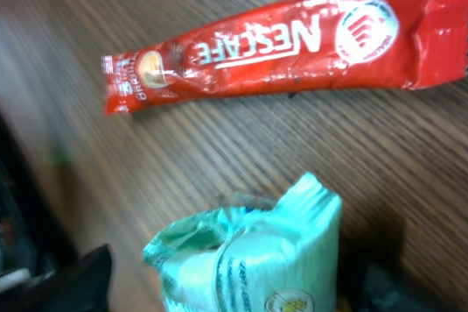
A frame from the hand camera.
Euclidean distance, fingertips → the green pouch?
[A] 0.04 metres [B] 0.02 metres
B
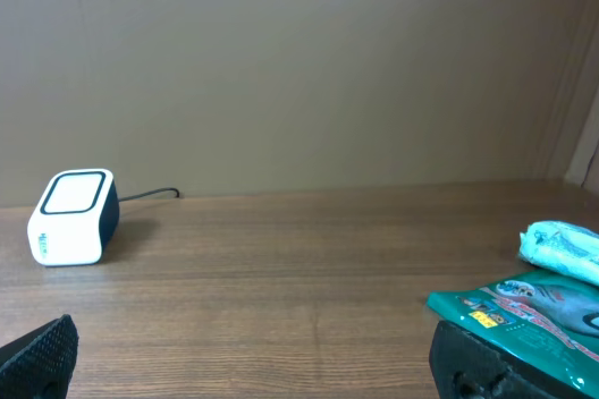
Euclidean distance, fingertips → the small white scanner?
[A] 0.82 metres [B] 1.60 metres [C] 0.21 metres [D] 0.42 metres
D
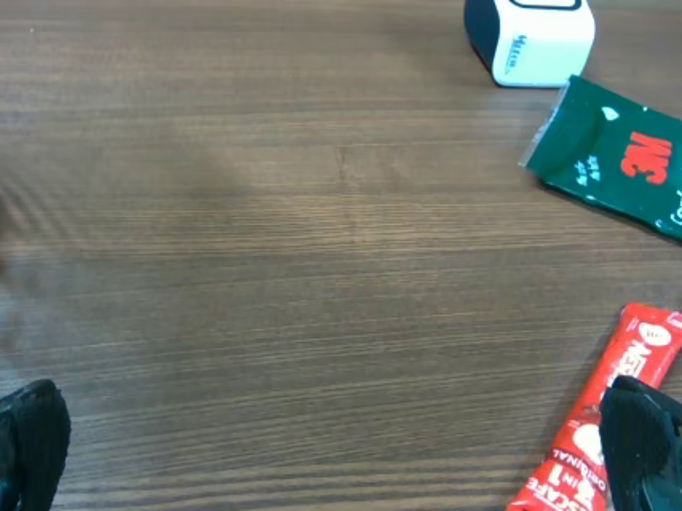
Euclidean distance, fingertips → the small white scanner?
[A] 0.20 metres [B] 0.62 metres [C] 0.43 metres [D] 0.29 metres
C
